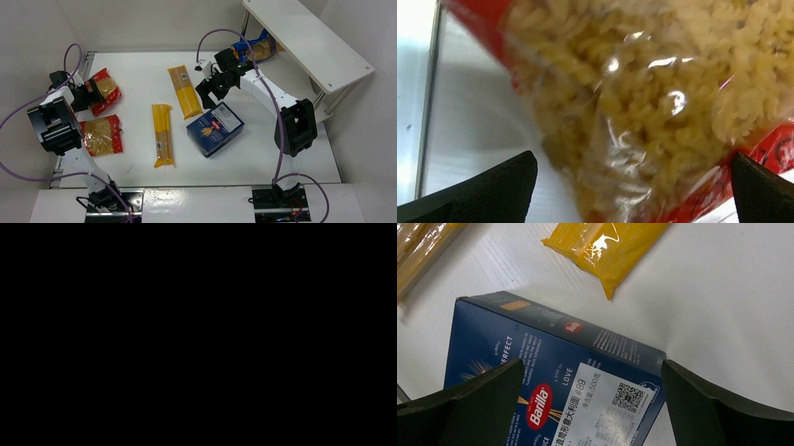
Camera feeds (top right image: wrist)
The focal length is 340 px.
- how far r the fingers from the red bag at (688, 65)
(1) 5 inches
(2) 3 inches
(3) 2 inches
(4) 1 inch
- (3) 2 inches
